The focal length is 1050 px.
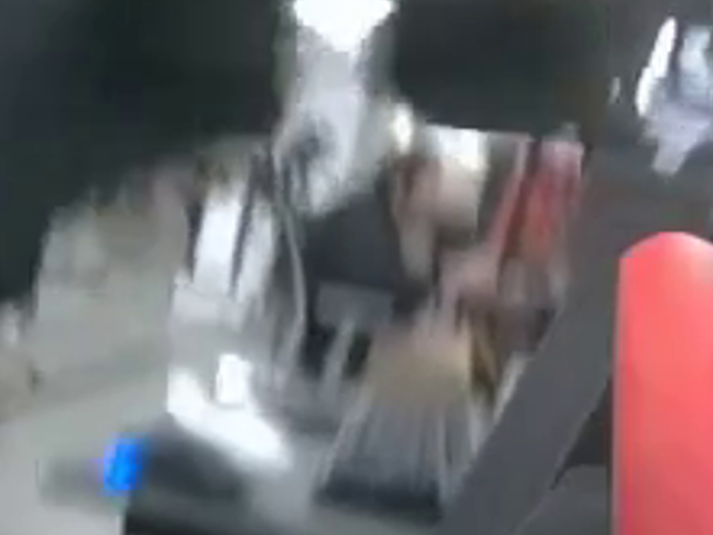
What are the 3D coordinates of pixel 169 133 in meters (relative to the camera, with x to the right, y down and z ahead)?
(-0.024, -0.018, 0.151)

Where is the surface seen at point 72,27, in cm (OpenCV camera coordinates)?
(-3.1, -2.7, 12.8)

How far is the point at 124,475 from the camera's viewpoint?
87.8 centimetres

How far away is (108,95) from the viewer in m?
0.138

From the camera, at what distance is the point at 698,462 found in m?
0.071

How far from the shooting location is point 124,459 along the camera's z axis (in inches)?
35.16

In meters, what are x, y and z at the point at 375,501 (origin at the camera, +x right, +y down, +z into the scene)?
(0.019, 0.203, 0.904)

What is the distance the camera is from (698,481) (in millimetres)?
70

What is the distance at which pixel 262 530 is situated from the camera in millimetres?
853

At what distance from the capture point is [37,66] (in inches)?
4.85

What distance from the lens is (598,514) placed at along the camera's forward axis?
0.289ft

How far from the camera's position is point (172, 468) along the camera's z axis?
88.8 centimetres
